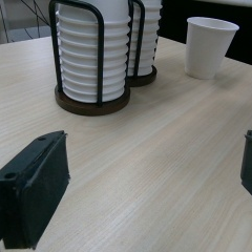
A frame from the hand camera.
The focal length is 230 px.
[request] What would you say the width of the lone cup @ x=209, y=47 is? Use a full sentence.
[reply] The lone cup @ x=209, y=47 has a width of 6.9 centimeters.
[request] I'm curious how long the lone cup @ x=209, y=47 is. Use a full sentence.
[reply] Based on the photo, the length of the lone cup @ x=209, y=47 is estimated at 11.1 centimeters.
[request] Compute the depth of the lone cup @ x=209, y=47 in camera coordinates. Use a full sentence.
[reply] Along the camera's viewing axis, the lone cup @ x=209, y=47 is 38.3 centimeters out.
